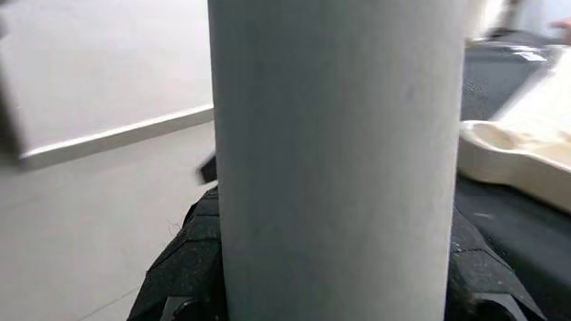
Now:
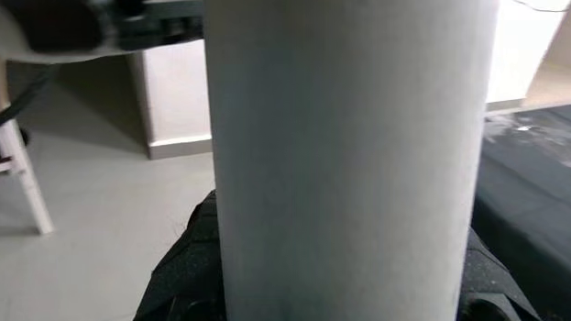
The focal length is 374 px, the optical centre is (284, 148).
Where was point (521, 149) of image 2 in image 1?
hidden
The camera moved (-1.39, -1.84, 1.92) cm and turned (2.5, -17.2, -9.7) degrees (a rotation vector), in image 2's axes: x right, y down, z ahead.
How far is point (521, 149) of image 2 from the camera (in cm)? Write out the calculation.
Match in image 1: hidden, so can't triangulate
Depth ≈ 47.5 cm
